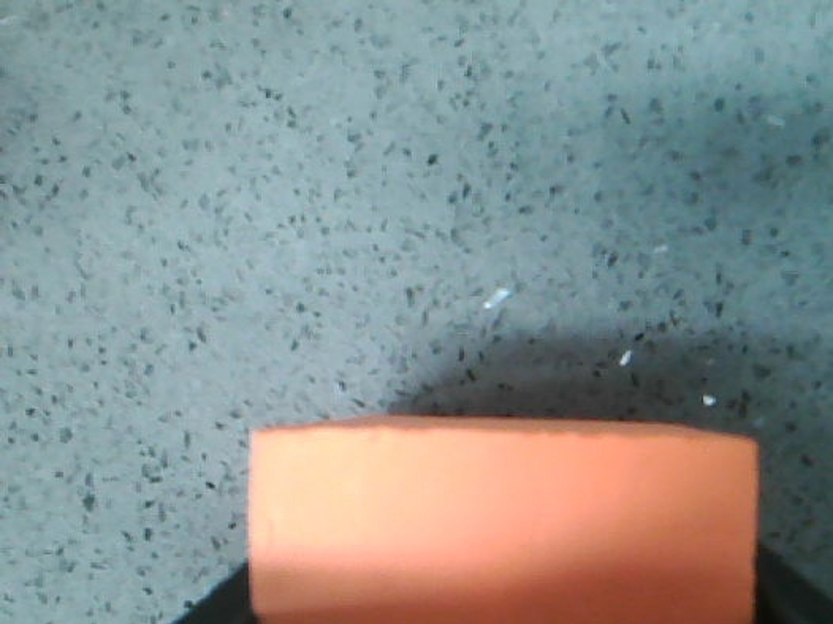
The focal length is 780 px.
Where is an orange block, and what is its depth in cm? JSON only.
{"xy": [491, 589], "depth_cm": 8.9}
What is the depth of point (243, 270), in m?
0.164
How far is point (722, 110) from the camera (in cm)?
15.7
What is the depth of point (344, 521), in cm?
9.1
